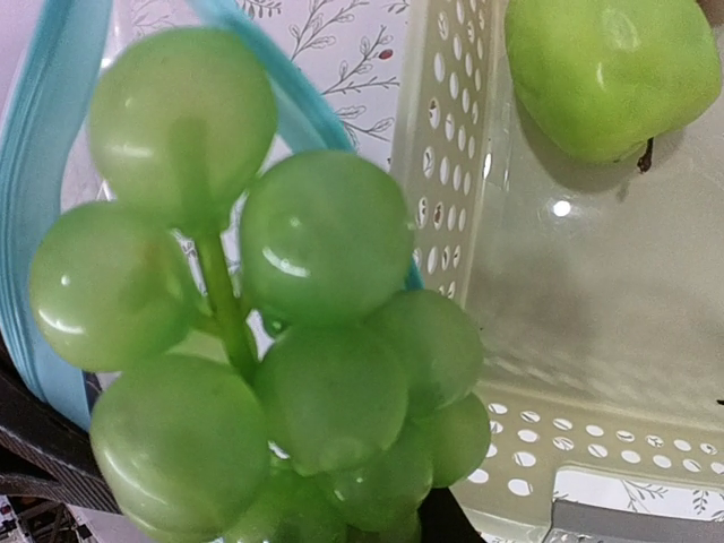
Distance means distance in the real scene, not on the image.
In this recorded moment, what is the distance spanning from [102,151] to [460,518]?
0.281 feet

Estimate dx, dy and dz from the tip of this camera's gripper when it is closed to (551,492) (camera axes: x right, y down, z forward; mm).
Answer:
(58, 18, 5)

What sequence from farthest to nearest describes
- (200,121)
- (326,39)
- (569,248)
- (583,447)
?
(326,39), (569,248), (583,447), (200,121)

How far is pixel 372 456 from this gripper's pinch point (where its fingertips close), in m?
0.041

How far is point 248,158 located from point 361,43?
0.559ft

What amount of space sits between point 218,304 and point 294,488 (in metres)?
0.034

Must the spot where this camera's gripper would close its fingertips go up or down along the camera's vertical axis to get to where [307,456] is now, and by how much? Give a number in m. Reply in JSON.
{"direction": "up", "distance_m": 0.023}

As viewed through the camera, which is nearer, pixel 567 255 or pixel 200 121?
pixel 200 121

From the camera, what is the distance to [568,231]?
0.499 ft

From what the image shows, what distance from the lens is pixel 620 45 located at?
73mm

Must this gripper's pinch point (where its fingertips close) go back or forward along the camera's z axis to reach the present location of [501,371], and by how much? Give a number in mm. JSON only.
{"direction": "forward", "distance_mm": 77}

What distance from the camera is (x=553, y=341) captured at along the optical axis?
0.158 metres

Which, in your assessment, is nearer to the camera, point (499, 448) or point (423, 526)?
point (423, 526)

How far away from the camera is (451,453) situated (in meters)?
0.071

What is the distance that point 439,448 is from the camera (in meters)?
0.071

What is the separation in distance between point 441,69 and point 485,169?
0.229 ft

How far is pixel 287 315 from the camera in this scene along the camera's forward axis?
2.37 inches

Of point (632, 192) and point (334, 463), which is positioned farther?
point (632, 192)

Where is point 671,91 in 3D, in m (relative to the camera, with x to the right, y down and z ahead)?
(0.085, -0.049, 0.075)

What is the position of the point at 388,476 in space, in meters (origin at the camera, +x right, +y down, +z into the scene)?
(0.004, 0.036, 0.060)

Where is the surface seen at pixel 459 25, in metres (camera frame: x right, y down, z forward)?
(0.033, -0.084, 0.112)

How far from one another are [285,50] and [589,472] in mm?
262

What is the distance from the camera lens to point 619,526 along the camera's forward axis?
0.260 feet

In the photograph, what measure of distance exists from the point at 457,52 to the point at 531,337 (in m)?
0.124

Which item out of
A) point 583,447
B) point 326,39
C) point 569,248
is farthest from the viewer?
point 326,39

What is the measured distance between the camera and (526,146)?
15.6 cm

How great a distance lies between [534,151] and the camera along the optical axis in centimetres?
15.5
